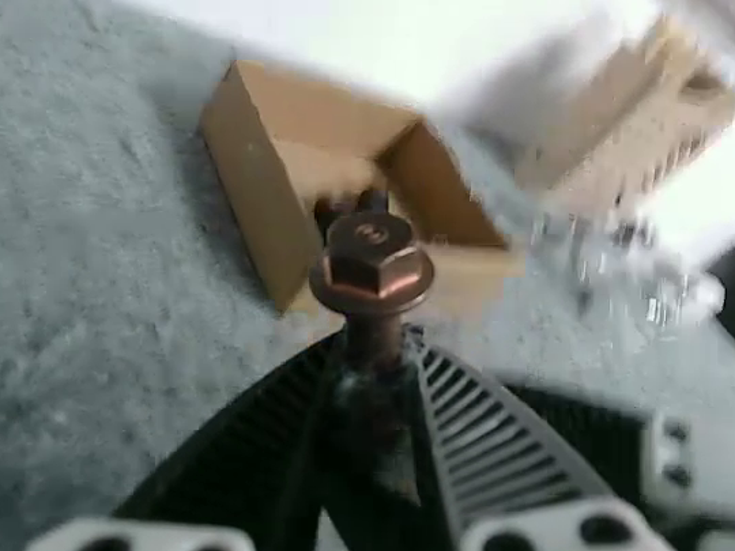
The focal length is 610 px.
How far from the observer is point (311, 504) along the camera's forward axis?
0.10 metres

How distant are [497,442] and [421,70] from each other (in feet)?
1.92

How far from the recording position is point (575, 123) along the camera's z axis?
26.55 inches

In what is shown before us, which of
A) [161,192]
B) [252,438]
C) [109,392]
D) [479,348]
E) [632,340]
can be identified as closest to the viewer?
[252,438]

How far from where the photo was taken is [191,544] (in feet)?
0.25

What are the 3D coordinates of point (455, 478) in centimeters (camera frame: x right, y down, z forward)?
(1.3, 2.9, 8.8)

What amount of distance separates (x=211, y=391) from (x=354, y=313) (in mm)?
177

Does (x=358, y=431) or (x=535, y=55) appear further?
(x=535, y=55)

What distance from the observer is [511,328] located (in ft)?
1.48

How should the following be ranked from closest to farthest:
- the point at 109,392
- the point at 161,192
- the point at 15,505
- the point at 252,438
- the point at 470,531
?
1. the point at 470,531
2. the point at 252,438
3. the point at 15,505
4. the point at 109,392
5. the point at 161,192

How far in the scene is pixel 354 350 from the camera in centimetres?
11.7

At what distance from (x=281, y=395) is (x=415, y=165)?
1.382 ft

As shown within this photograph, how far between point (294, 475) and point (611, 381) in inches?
17.10

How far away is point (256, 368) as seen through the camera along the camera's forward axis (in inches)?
11.42

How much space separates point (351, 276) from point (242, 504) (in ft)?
0.13

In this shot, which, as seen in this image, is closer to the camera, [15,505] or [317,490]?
[317,490]

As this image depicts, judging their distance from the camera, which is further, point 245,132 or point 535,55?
point 535,55

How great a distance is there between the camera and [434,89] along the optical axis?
0.65m

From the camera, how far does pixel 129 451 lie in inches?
8.99

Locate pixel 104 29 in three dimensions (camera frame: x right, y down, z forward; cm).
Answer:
(-18.9, -17.8, 44.9)

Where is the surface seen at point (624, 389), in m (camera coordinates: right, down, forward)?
(0.201, 0.089, 0.476)

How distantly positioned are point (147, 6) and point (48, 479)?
0.41 metres

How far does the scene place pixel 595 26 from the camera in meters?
0.68
